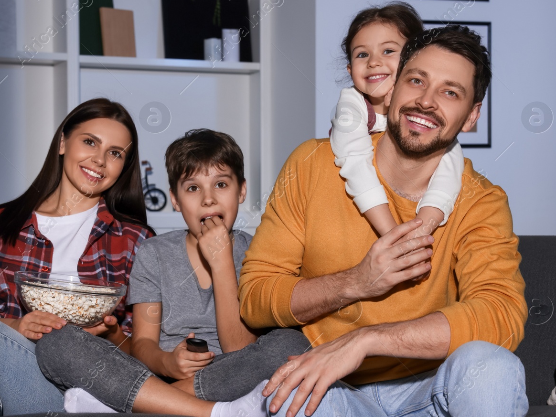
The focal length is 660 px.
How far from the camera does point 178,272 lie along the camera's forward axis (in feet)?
5.66

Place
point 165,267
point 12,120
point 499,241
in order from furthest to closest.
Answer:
point 12,120, point 165,267, point 499,241

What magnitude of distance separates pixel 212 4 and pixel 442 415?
100 inches

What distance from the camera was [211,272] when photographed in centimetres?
164

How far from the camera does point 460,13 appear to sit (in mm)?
3083

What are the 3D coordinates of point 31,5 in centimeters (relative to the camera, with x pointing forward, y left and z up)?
(315, 120, 98)

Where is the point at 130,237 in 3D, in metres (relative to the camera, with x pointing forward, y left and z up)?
(1.86, 0.42, -0.08)

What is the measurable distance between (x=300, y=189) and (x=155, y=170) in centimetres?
193

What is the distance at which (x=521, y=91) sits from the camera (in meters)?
3.21

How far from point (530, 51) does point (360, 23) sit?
1648 mm

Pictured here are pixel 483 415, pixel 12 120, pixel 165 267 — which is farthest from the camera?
pixel 12 120

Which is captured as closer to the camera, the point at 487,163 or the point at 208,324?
the point at 208,324

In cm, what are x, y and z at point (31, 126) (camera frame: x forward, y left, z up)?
(320, 121, 40)

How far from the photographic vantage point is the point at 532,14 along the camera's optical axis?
127 inches

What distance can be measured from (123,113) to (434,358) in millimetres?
1140

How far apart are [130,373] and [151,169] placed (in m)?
2.02

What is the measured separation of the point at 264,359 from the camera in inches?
56.3

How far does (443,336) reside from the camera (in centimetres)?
130

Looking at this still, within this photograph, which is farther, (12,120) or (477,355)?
(12,120)

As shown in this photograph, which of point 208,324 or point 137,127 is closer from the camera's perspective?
point 208,324

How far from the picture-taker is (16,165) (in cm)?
319

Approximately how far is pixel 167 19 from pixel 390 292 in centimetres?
227

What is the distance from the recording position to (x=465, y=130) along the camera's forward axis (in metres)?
1.64
